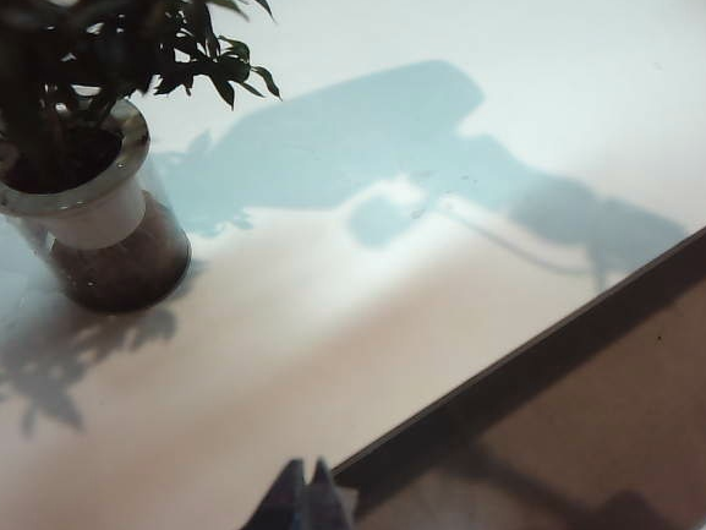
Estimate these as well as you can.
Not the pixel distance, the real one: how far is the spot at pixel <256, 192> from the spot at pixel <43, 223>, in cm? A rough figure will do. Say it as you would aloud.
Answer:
twenty centimetres
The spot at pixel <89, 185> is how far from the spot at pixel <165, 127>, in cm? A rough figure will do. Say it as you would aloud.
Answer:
twenty-four centimetres
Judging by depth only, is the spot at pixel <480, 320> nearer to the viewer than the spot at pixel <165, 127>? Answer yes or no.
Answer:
yes
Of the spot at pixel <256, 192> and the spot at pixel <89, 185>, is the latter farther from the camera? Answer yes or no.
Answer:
no
